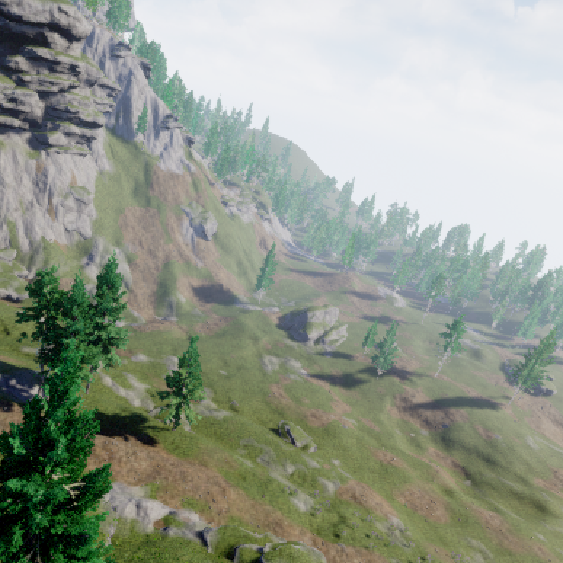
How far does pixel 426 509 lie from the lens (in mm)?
53121

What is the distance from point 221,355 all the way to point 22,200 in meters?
41.7

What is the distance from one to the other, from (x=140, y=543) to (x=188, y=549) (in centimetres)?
294

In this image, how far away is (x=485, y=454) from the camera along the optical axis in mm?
71423

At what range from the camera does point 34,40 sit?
7001 cm

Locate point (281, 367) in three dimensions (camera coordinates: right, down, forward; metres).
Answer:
(-0.43, 13.96, 75.16)

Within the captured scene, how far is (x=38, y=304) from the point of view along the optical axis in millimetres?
35805

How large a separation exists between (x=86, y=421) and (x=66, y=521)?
3.71 meters

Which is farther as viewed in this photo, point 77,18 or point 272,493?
point 77,18

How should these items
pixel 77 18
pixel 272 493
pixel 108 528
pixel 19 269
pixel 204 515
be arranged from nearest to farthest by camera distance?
pixel 108 528, pixel 204 515, pixel 272 493, pixel 19 269, pixel 77 18

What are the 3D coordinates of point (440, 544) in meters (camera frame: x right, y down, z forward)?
(15.13, 25.78, 47.01)

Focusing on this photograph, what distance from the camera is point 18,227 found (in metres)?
71.2

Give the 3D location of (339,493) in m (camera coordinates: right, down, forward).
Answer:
(5.54, 21.37, 47.22)

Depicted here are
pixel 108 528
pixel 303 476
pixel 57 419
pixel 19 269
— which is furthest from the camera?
pixel 19 269

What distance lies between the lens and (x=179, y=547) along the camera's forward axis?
2667cm

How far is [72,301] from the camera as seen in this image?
1447 inches

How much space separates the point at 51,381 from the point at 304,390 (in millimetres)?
60712

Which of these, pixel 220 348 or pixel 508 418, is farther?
pixel 508 418

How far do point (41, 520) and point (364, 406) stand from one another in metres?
66.8

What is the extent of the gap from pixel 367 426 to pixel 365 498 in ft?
68.2

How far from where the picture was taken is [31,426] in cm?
1178

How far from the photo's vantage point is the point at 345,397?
2937 inches

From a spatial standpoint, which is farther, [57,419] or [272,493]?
[272,493]
